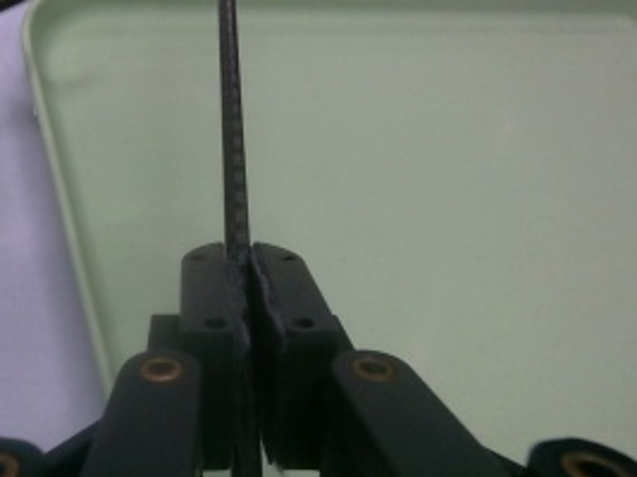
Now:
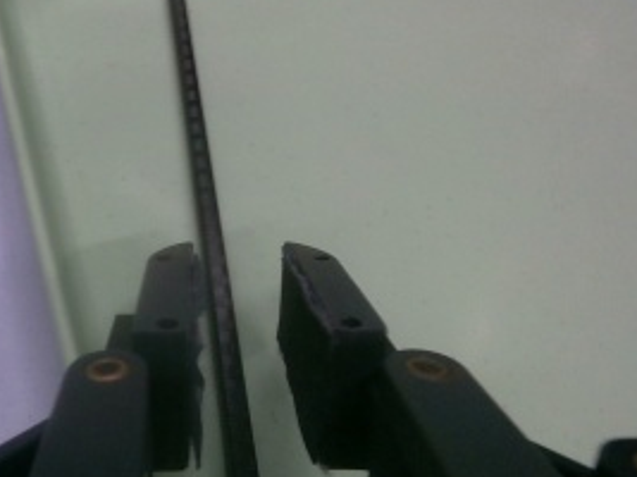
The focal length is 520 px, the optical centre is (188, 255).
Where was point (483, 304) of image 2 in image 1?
[420, 332]
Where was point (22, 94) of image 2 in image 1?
[62, 164]
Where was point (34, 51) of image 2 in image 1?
[69, 129]
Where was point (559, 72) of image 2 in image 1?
[487, 146]
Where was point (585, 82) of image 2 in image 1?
[509, 154]
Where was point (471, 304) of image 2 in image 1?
[411, 332]
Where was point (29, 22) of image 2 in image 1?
[66, 107]
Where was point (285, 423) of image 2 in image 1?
hidden
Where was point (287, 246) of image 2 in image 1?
moved
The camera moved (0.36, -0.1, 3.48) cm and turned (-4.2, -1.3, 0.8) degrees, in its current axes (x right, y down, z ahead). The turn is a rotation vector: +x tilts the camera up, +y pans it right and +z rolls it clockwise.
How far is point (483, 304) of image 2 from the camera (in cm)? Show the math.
Same point in image 1: (420, 332)
Lens distortion: small
Corrected for the turn = (420, 332) rotated by (4.2, 1.3, -0.8) degrees = (433, 291)
Parallax in x = 433 - 483 = -50 px
Pixels from centre = 433 - 188 = 245 px
Depth = (focal length * move right - pixels from centre * move ahead) / parallax = (520 * 0.36 - 245 * 3.48) / (-50) = (187.2 - 852.6) / (-50) = -665.4 / (-50) = 13.3 cm
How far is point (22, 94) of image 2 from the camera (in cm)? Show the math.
Same point in image 1: (62, 164)
Lens distortion: small
Corrected for the turn = (62, 164) rotated by (4.2, 1.3, -0.8) degrees = (71, 126)
Parallax in x = 71 - 22 = 49 px
Pixels from centre = 71 - 188 = -117 px
Depth = (focal length * move right - pixels from centre * move ahead) / parallax = (520 * 0.36 - (-117) * 3.48) / 49 = (187.2 - (-407.16)) / 49 = 594.36 / 49 = 12.1 cm
